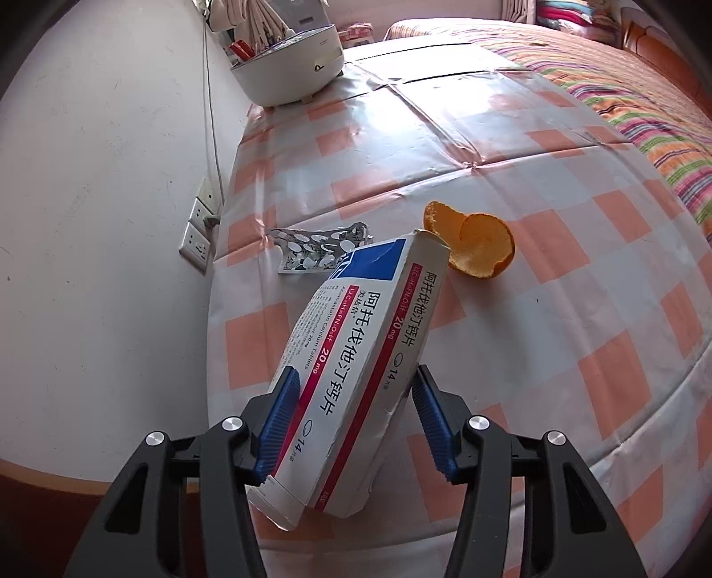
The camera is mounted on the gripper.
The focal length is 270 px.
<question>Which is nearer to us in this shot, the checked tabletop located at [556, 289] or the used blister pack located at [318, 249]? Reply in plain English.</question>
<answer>Between the checked tabletop located at [556, 289] and the used blister pack located at [318, 249], the one that comes first in depth is the checked tabletop.</answer>
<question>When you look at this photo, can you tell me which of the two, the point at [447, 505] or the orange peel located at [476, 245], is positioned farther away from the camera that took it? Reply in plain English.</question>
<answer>Comparing the point at [447, 505] with the orange peel located at [476, 245], the object at greater depth is the orange peel located at [476, 245].</answer>
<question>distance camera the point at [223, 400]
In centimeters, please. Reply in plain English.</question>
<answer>From the lens, the point at [223, 400] is about 17.4 cm away.</answer>
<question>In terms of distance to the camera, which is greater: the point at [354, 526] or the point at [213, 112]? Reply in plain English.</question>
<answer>Of the point at [354, 526] and the point at [213, 112], the more distant from the viewpoint is the point at [213, 112].</answer>
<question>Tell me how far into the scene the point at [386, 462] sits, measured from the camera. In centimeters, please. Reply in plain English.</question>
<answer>Looking through the camera, the point at [386, 462] is about 13.2 cm away.</answer>
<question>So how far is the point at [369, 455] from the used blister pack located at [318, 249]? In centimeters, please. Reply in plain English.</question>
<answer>The distance from the point at [369, 455] to the used blister pack located at [318, 249] is 15.4 cm.</answer>
